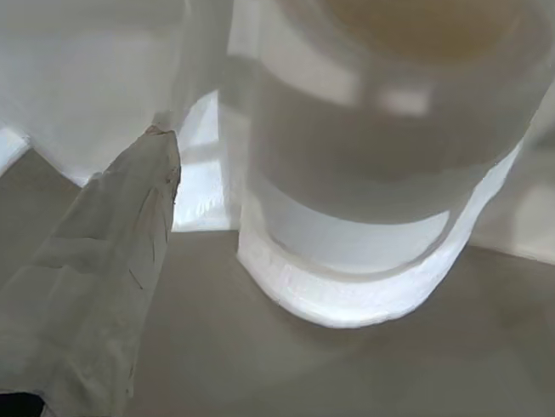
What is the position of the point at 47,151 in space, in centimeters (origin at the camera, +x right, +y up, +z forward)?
(-7.0, 1.8, 17.4)

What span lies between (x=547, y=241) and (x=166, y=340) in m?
0.165

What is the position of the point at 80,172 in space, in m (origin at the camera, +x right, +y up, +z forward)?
(-0.061, 0.011, 0.178)

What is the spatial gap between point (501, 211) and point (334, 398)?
0.328 ft

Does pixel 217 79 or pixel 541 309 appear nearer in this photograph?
pixel 217 79

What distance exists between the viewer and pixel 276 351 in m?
0.172

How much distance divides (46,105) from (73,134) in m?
0.012

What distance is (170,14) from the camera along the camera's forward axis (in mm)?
139

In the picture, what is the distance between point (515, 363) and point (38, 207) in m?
0.172

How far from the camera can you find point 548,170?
0.190m

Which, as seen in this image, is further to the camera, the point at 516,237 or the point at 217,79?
the point at 516,237

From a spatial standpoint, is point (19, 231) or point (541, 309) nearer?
point (19, 231)

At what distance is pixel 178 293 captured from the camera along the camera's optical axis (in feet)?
0.566

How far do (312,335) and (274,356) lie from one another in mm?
15

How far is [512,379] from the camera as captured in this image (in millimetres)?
197

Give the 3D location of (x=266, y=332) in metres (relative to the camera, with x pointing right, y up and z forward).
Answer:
(-0.003, -0.038, 0.174)

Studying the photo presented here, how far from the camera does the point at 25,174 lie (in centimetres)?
16.9

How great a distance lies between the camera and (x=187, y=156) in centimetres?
17.1

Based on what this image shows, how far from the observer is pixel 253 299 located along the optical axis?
179 mm

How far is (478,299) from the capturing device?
0.213m

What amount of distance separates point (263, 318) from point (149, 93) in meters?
0.076
